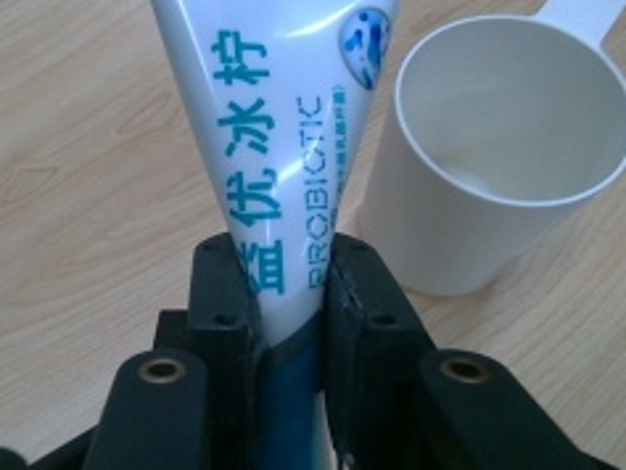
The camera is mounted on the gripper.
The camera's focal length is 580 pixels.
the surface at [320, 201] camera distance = 9 centimetres
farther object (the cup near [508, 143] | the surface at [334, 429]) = the cup near [508, 143]
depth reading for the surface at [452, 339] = 26 centimetres
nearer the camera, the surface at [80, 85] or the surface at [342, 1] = the surface at [342, 1]
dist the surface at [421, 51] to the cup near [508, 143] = 8 centimetres
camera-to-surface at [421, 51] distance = 20 centimetres
